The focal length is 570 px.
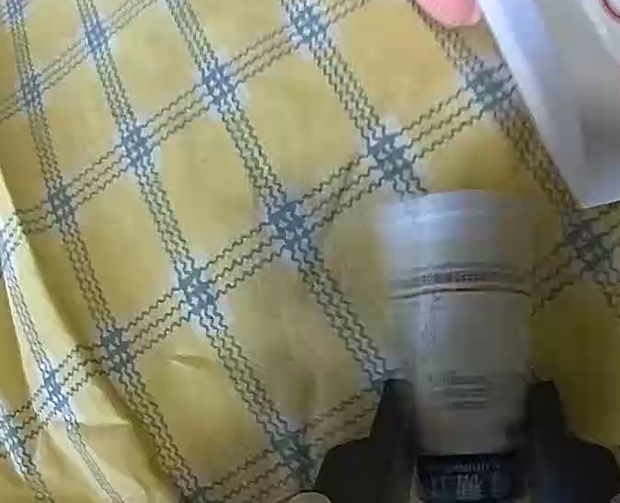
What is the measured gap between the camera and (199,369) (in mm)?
136

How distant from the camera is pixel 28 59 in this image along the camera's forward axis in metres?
0.173

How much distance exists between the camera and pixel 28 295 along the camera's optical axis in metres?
0.152

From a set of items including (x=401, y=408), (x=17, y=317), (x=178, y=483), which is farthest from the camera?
(x=17, y=317)

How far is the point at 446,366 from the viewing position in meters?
0.104

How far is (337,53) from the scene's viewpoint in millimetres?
139

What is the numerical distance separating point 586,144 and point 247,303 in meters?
0.086

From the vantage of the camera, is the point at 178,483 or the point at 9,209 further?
the point at 9,209

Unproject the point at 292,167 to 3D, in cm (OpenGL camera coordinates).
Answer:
(-0.5, 2.0, -13.7)

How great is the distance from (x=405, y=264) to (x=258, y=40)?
0.251ft

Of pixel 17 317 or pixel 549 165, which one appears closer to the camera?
pixel 549 165

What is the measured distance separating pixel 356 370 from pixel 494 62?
80 mm

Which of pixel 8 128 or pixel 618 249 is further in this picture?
pixel 8 128

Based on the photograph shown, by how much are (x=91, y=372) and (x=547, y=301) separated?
4.56 inches

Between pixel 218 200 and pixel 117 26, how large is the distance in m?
0.072

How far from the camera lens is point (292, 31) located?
14.4 centimetres

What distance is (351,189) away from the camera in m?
0.132

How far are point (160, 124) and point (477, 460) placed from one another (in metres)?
0.116

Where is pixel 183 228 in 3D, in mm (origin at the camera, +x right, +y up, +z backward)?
(-33, 6, -143)

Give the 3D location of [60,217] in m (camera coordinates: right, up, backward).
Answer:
(-0.074, 0.010, -0.155)

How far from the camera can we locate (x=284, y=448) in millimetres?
127

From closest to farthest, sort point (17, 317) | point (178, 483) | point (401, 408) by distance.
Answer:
point (401, 408) < point (178, 483) < point (17, 317)

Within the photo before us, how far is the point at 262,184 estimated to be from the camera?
0.139 meters
